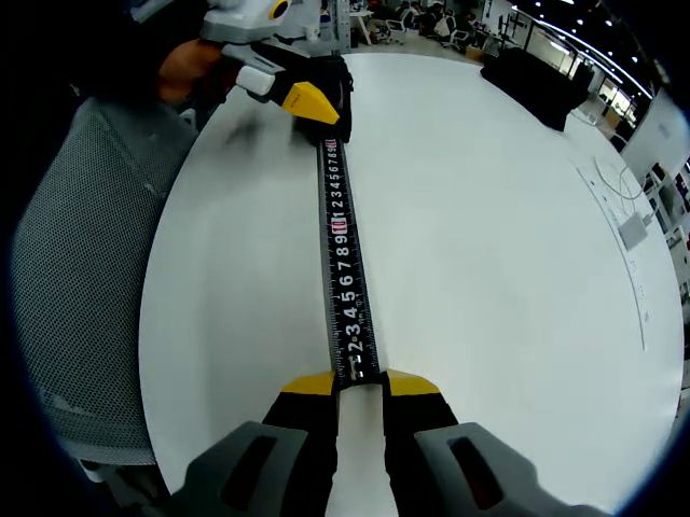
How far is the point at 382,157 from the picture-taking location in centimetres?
19.4

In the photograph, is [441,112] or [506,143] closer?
[506,143]

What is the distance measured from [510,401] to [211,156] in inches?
14.78

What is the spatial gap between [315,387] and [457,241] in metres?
0.14

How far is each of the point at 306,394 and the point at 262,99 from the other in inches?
8.87

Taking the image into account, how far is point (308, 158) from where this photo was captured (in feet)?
0.65

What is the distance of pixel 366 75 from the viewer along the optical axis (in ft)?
0.96

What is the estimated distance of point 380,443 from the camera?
105 mm

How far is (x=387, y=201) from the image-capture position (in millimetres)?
173

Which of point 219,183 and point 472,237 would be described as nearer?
point 472,237

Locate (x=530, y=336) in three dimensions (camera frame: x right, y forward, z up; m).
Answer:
(0.129, 0.124, -0.052)

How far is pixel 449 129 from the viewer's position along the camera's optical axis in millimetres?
216

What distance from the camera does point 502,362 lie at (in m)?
0.12

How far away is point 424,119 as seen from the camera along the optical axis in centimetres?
22.5

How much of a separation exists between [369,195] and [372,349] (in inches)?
4.59

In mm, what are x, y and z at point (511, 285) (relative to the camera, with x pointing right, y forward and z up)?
(117, 141, -16)

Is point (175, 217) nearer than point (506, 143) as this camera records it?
Yes

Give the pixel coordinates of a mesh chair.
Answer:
(104,269)
